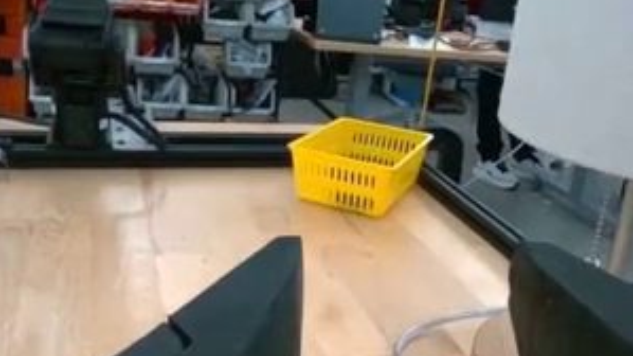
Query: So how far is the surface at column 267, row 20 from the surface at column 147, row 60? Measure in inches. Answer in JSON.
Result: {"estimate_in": 17.3}
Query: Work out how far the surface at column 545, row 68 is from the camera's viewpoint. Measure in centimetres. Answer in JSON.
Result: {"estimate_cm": 30.9}
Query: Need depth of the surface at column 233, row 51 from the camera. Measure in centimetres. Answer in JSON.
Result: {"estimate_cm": 236.0}
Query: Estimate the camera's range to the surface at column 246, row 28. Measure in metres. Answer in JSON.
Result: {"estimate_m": 2.302}
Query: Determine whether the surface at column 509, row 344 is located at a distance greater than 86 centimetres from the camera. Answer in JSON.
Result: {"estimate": false}
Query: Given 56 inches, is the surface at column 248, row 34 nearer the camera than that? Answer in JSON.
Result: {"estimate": false}
